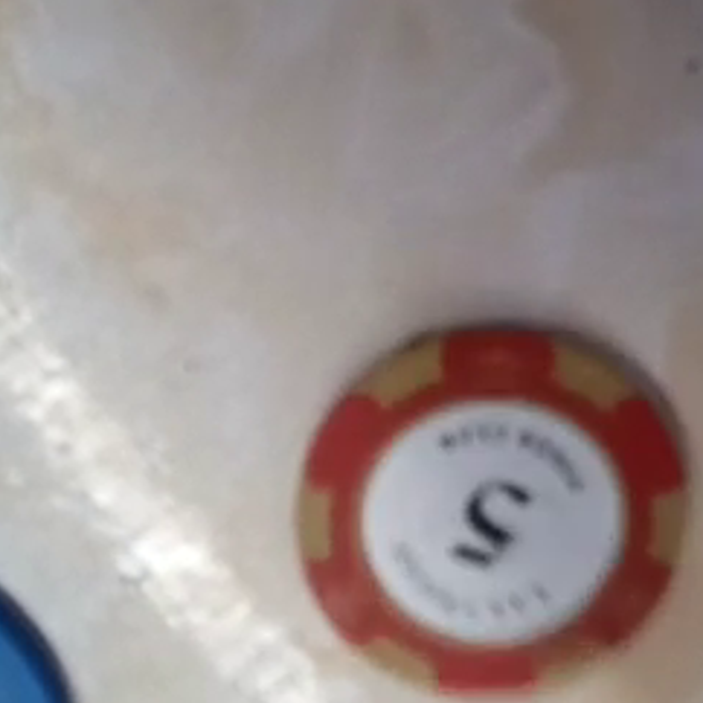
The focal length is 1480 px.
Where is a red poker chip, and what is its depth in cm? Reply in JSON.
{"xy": [495, 480], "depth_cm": 14.9}
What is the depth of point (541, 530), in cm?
15.0
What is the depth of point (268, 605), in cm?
15.4
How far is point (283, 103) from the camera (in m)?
0.144
